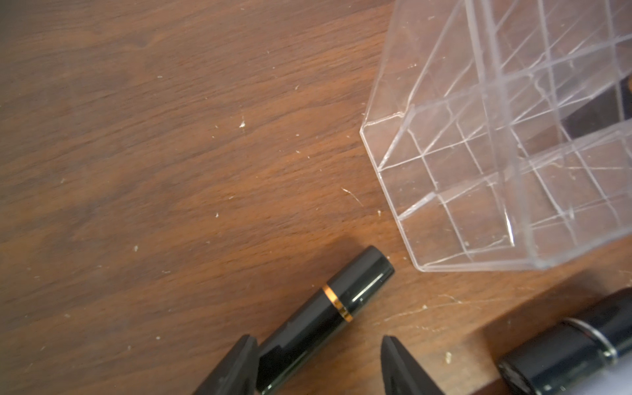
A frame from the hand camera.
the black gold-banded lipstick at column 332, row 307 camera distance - 0.105 m
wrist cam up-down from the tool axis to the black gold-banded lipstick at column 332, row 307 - 0.004 m up
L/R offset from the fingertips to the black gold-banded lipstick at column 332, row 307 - 0.007 m right
